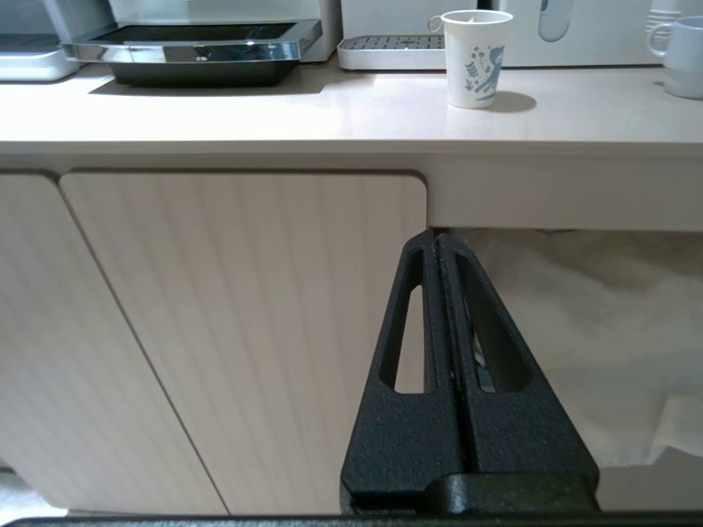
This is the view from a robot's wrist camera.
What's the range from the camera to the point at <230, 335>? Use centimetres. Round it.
67cm or so.

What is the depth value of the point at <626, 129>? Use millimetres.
459mm or so.

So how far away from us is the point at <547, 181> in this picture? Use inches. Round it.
Looks like 19in.

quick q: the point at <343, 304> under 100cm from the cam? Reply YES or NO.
YES

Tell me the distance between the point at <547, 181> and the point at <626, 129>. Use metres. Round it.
My estimate is 0.09m.

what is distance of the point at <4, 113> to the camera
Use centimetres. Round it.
61cm, roughly.

